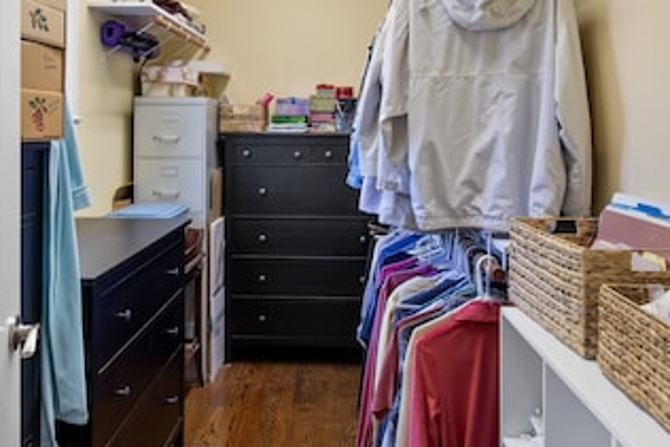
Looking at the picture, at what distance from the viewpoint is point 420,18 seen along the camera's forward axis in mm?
1754

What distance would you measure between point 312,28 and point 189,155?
4.05 ft

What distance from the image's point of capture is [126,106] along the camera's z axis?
358cm

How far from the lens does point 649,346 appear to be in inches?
35.6

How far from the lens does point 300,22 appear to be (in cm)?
409

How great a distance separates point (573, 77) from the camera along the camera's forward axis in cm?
164

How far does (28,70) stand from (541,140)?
4.01 ft

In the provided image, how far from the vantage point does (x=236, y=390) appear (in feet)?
11.7

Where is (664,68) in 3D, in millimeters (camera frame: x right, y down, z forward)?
(705, -335, 1402)

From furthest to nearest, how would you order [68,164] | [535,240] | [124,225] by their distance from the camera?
[124,225], [68,164], [535,240]

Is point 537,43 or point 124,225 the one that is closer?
point 537,43

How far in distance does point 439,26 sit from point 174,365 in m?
1.70

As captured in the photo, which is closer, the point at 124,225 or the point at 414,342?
the point at 414,342

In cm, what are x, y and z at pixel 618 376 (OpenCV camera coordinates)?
(42, 22, 101)

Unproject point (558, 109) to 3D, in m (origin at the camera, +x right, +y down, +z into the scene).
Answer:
(0.56, -0.29, 1.64)

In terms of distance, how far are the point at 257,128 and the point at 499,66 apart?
7.57 ft

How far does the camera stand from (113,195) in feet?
11.2

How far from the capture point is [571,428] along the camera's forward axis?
1270 mm

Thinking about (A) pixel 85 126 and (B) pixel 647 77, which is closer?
(B) pixel 647 77

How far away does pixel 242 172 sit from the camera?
3800 mm

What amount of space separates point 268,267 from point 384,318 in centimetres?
194

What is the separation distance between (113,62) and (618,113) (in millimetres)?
2618

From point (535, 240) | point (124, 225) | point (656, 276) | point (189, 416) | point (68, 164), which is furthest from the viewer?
point (189, 416)
